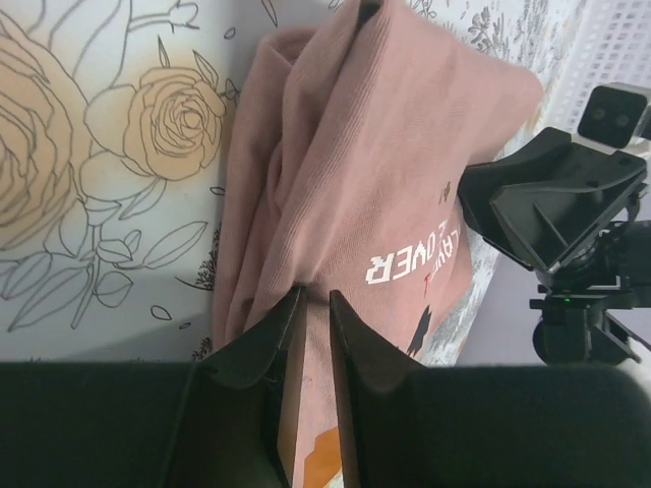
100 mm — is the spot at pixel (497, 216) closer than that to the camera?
Nope
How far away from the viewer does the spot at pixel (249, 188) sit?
113 mm
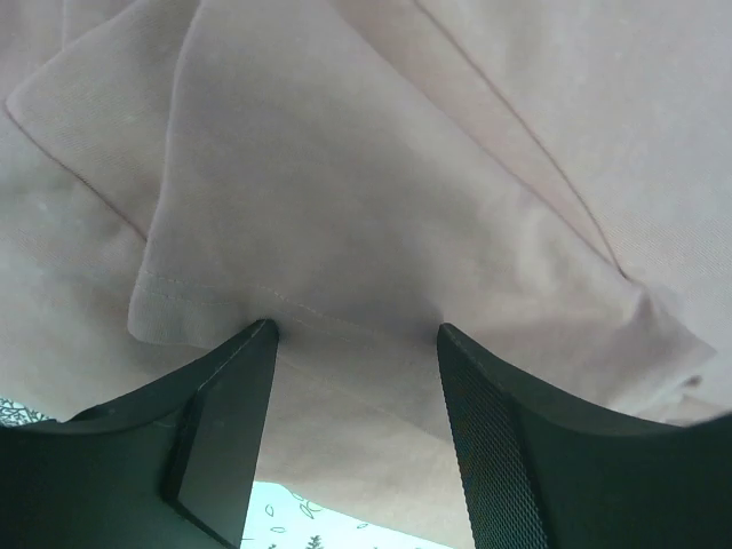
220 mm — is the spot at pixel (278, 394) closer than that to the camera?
Yep
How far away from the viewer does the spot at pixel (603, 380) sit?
162 mm
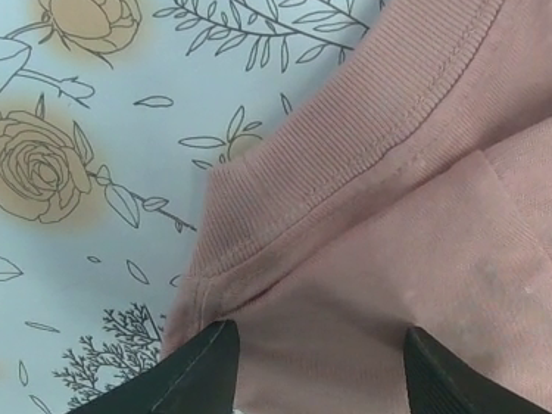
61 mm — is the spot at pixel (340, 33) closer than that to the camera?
Nope
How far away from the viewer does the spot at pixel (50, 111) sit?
139 mm
